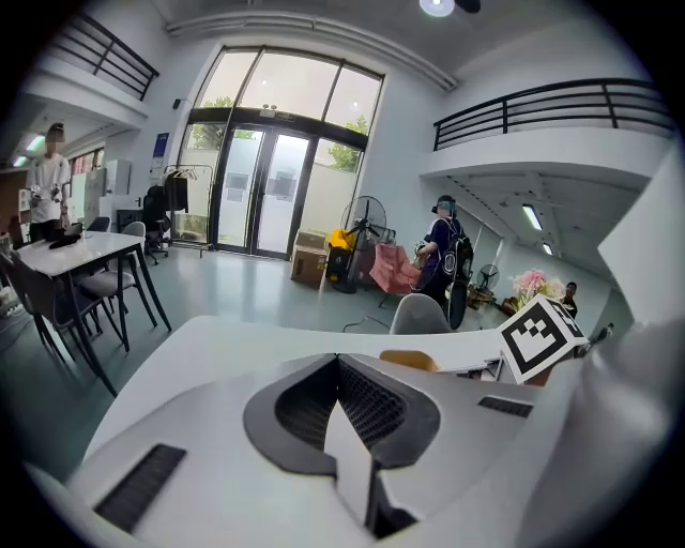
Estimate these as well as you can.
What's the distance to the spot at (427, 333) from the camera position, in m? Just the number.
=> 0.68
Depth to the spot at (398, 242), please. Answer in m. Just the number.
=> 3.16
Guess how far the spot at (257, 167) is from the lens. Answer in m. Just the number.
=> 2.37
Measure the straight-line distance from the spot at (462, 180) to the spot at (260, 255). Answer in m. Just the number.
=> 4.46
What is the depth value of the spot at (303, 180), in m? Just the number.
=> 2.64
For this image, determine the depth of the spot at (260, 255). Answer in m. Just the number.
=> 2.96
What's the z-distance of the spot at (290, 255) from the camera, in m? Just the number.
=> 3.10
